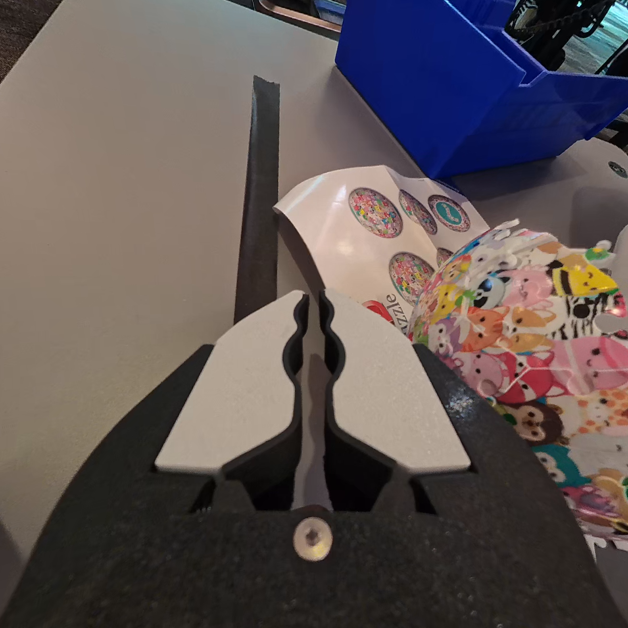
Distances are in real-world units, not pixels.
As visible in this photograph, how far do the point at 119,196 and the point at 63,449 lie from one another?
143mm

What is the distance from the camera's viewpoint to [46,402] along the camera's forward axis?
5.41 inches

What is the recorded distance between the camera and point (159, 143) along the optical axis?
0.227m

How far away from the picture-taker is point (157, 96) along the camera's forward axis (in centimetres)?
24.9

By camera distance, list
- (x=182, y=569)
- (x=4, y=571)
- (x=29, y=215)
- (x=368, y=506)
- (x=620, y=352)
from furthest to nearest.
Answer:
(x=29, y=215)
(x=368, y=506)
(x=4, y=571)
(x=620, y=352)
(x=182, y=569)

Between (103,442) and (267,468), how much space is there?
3.5cm

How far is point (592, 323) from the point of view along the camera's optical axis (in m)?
0.086

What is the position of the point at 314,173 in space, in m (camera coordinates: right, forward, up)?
(0.001, 0.261, 0.113)

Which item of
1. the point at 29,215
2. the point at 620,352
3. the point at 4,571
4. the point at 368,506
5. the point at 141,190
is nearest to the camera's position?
the point at 620,352

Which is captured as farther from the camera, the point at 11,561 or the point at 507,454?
the point at 11,561

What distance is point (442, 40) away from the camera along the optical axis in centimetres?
24.9

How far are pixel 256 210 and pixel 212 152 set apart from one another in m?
0.059

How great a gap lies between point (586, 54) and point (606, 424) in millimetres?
5054

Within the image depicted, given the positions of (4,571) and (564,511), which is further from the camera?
(4,571)

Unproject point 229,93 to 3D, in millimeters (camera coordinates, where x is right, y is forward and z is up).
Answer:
(-72, 278, 190)

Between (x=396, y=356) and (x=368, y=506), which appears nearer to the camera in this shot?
(x=396, y=356)

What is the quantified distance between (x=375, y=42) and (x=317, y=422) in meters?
0.346

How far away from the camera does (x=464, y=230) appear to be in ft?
0.934

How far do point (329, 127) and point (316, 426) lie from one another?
26.7cm

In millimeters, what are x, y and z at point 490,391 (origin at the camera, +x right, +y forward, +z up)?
(56, 100, -25)

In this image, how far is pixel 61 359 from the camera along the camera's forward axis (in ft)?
0.481

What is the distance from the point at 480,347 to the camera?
103 millimetres

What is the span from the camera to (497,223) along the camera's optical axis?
308 millimetres
